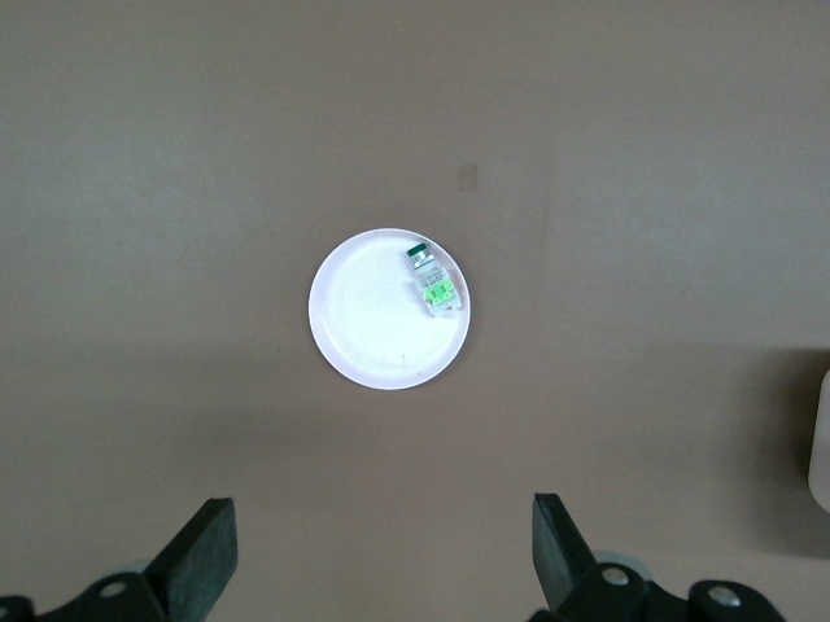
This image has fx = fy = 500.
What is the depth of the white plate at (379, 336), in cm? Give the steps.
Actual size ≈ 18.6 cm
Edges: (332, 252), (447, 366)
Size in pixels = √((447 − 332)² + (366 − 252)²) = 162 px
Depth = focal length × actual size / size in pixels = 500 × 18.6 / 162 = 57.4 cm
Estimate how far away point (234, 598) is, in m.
0.622
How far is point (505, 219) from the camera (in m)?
0.579
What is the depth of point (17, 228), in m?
0.587
